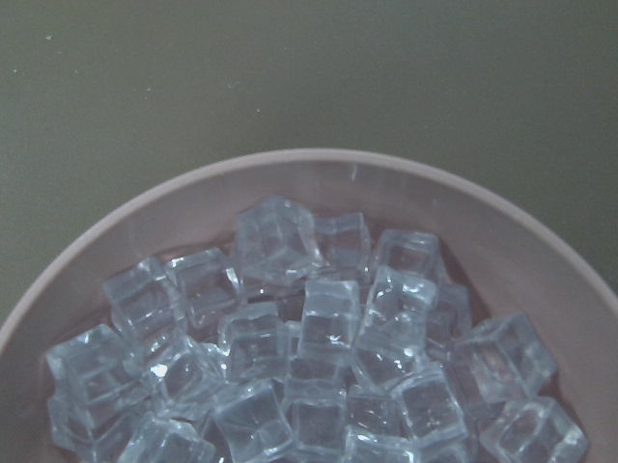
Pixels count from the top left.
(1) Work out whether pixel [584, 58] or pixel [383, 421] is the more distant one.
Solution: Pixel [584, 58], it's more distant.
